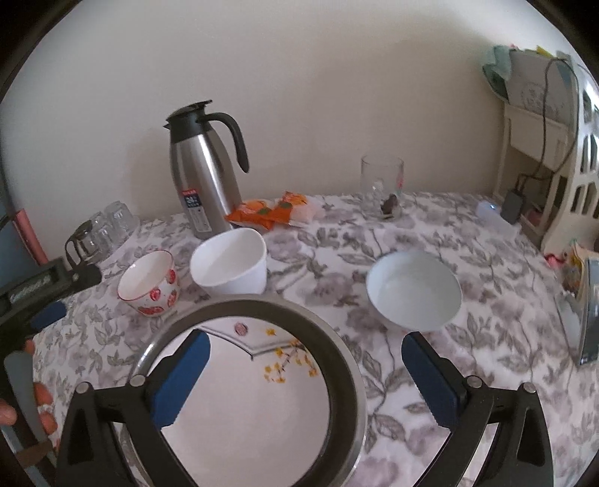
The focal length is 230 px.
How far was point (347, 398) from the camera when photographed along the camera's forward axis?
15.3 cm

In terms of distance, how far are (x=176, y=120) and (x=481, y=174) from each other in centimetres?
74.9

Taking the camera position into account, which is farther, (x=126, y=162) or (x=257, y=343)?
(x=126, y=162)

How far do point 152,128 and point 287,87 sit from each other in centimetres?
37.0

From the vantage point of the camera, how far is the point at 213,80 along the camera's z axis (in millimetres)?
375

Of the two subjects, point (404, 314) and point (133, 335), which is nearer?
point (404, 314)

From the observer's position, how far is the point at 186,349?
9.0cm

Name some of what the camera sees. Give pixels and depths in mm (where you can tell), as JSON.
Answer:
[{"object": "steel rimmed dish", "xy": [348, 359], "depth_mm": 176}, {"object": "steel thermos jug", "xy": [204, 172], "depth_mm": 371}, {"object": "pale blue bowl", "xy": [414, 294], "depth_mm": 261}, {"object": "glass mug", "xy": [382, 190]}, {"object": "plain white bowl", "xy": [230, 262], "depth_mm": 362}, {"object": "strawberry-pattern bowl", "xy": [149, 283]}]

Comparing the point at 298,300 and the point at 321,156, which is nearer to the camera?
the point at 298,300

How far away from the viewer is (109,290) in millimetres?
373

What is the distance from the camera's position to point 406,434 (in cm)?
16.0

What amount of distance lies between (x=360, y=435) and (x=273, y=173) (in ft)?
1.781

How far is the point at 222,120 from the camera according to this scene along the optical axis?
0.330m

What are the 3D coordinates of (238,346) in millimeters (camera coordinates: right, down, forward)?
(-67, 85, 220)

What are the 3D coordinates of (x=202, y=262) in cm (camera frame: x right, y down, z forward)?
(-15.1, -0.2, 32.1)

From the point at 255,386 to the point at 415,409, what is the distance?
0.533 ft

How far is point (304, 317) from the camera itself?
0.698 feet

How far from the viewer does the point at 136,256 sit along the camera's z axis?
0.456 m
